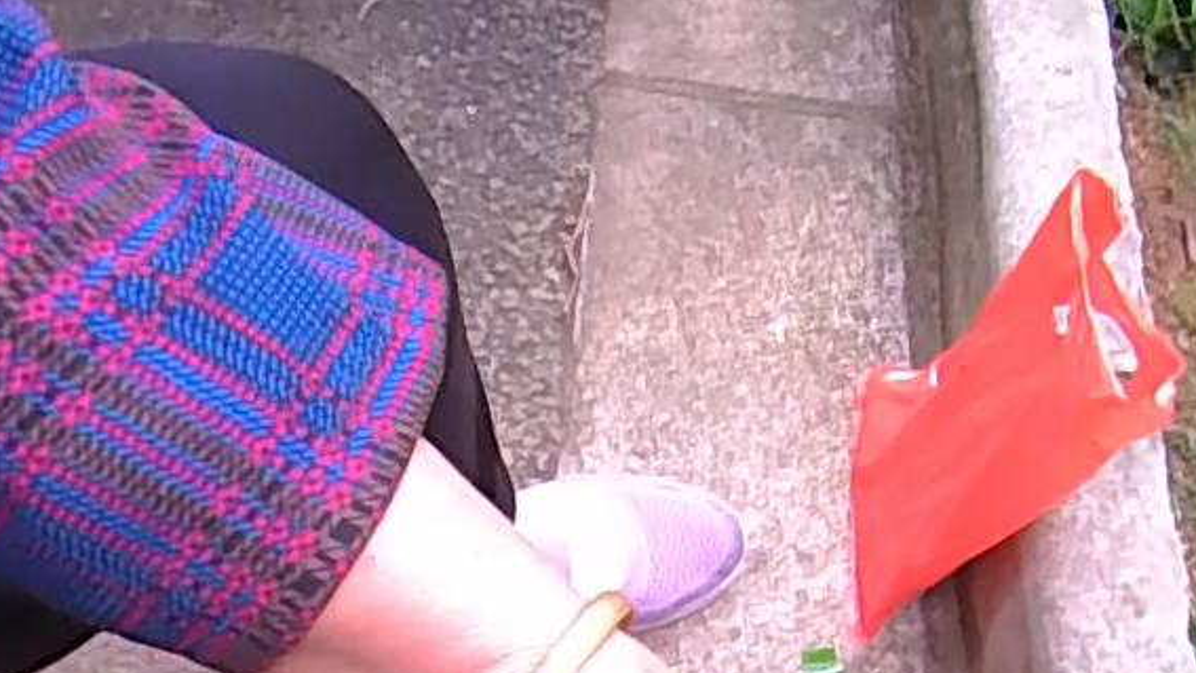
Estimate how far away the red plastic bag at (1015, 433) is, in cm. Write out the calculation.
Endpoints: (857, 630), (1162, 331)
Actual span ≈ 24.6 cm
Apparent span = √((1162 − 857)² + (630 − 331)²) = 427 px
Focal length ≈ 1250 px
Distance = focal length × actual span ÷ apparent span = 1250 × 24.6 ÷ 427 = 72.0 cm
